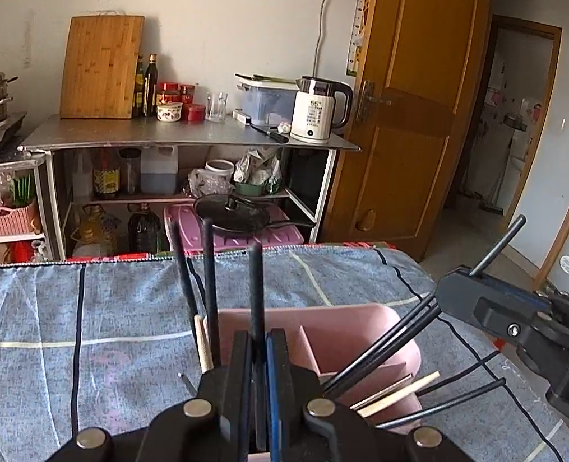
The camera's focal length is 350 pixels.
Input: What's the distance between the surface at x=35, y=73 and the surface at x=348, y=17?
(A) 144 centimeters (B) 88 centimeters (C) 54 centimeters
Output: (A) 144 centimeters
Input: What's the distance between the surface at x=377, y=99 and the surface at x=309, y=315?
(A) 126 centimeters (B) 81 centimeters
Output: (A) 126 centimeters
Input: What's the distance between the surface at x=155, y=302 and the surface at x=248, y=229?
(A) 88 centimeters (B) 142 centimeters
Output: (A) 88 centimeters
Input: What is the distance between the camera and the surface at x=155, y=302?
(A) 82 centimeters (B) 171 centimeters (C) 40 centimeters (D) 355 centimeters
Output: (C) 40 centimeters
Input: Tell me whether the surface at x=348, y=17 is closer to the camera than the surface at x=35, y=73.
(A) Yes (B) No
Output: (B) No
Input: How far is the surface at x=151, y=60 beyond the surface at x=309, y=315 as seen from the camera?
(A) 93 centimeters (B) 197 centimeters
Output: (A) 93 centimeters
